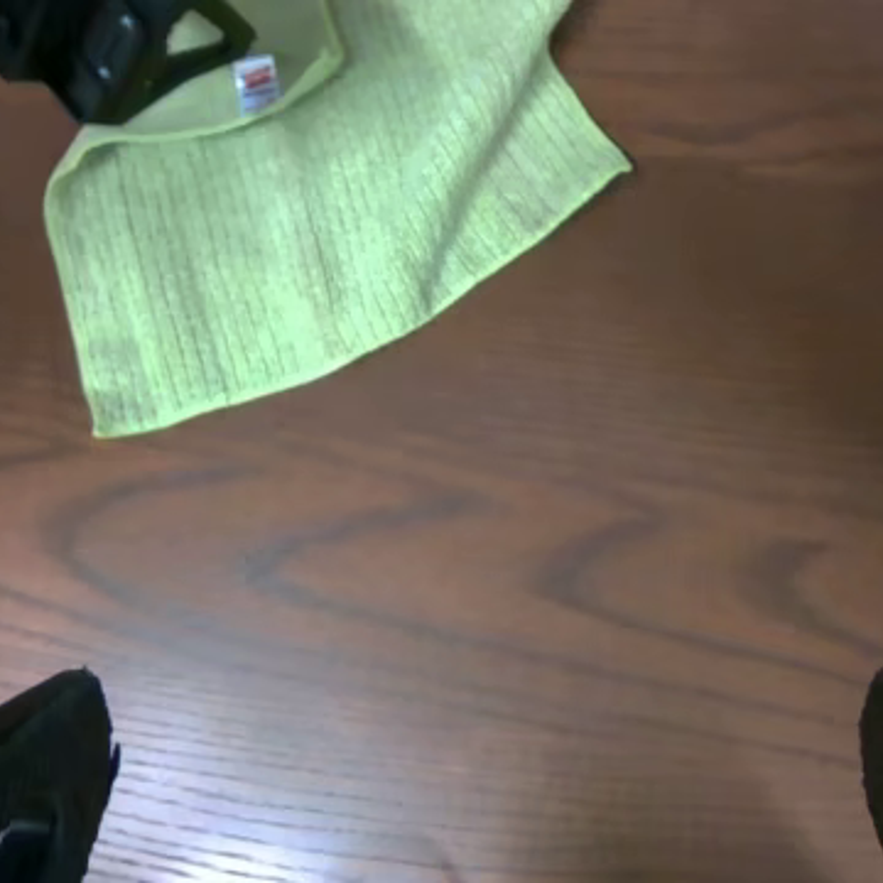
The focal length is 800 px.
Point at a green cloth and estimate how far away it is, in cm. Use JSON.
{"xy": [271, 236], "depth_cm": 39.8}
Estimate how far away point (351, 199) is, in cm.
40.3
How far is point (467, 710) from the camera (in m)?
0.351
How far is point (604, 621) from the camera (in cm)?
35.6
